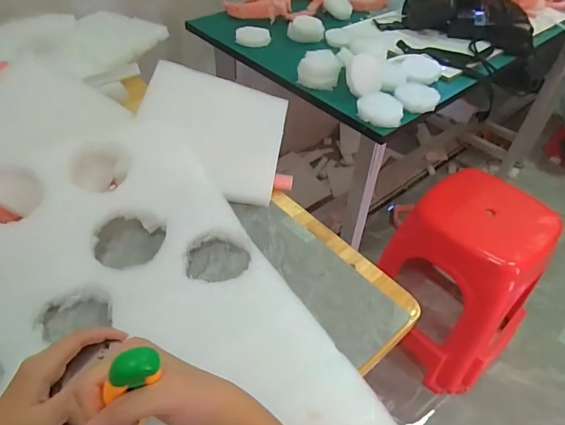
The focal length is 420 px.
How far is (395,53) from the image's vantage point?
0.889 m

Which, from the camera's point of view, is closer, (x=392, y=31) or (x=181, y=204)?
(x=181, y=204)

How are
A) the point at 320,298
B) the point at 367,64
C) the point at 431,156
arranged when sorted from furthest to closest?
the point at 431,156, the point at 367,64, the point at 320,298

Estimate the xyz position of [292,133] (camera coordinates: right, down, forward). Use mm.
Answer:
(41, -330, 1768)

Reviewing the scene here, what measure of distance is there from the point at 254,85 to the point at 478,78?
0.568 metres

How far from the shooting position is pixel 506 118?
1918 mm

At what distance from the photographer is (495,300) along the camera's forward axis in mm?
933

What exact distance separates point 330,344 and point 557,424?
3.340 ft

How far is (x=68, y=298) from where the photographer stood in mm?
457

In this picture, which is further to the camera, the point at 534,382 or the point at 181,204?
the point at 534,382

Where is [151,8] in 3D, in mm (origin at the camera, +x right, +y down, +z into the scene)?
(-340, -527, 1090)

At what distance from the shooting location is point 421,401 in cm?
117.4

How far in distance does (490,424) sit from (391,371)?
26.8 centimetres

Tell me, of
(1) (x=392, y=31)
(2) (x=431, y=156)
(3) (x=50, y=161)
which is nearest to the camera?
(3) (x=50, y=161)

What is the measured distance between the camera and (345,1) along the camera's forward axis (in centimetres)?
104.9

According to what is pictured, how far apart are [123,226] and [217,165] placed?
0.478 ft

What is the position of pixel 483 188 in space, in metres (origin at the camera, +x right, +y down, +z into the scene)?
(0.478, -0.057, 1.002)

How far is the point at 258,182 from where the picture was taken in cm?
58.3

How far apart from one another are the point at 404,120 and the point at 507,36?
16.92 inches

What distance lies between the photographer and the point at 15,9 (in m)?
1.031

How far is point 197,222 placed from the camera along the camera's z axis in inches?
20.38

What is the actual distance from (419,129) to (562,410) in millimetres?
1244

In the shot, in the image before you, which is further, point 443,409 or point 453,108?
point 453,108
